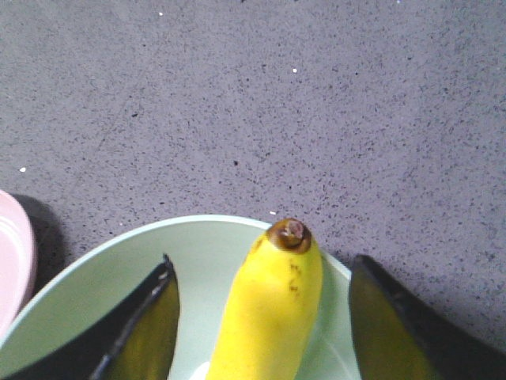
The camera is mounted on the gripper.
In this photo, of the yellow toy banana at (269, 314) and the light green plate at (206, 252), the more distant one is the light green plate.
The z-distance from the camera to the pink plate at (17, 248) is 30.8 cm.
